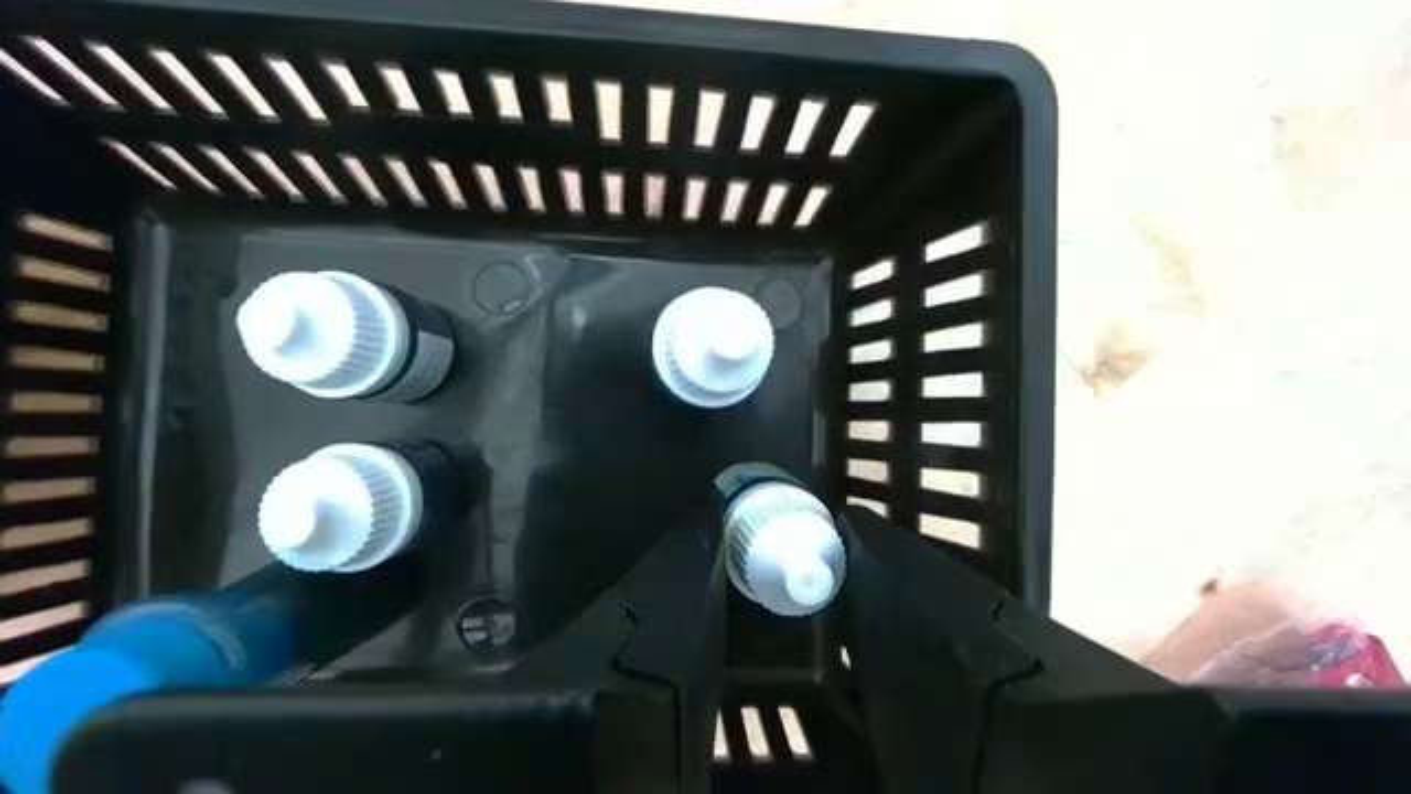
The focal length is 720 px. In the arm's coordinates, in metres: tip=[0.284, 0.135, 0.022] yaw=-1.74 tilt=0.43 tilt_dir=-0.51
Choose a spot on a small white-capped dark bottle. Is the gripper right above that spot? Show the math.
Small white-capped dark bottle: at (777, 541)
Where the gripper would land: (777, 529)
Offset right in the picture ~ -0.004 m
Offset up in the picture ~ 0.000 m
Picture right, in the arm's axes = (cos(yaw), sin(yaw)) = (cos(-1.74), sin(-1.74)) = (-0.168, -0.986)
Picture up, in the arm's axes = (-sin(yaw), cos(yaw)) = (0.986, -0.168)
Move = offset right * picture right + offset up * picture up = -0.004 * (-0.168, -0.986) + 0.000 * (0.986, -0.168) = (0.001, 0.004) m
New position = tip + move = (0.284, 0.135) + (0.001, 0.004) = (0.285, 0.139) m
Distance to move = sqrt(0.001**2 + 0.004**2) = 0.004 m
Lined up (within 0.02 m)? 0.004 < 0.02, so yes
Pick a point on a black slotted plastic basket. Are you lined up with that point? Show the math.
Black slotted plastic basket: at (938, 331)
Where the gripper would land: (777, 529)
Offset right in the picture ~ 0.028 m
Offset up in the picture ~ 0.031 m
Picture right, in the arm's axes = (cos(yaw), sin(yaw)) = (cos(-1.74), sin(-1.74)) = (-0.168, -0.986)
Picture up, in the arm's axes = (-sin(yaw), cos(yaw)) = (0.986, -0.168)
Move = offset right * picture right + offset up * picture up = 0.028 * (-0.168, -0.986) + 0.031 * (0.986, -0.168) = (0.026, -0.033) m
New position = tip + move = (0.284, 0.135) + (0.026, -0.033) = (0.310, 0.102) m
Distance to move = sqrt(0.026**2 + (-0.033)**2) = 0.042 m
Lined up (within 0.02 m)? 0.042 >= 0.02, so no
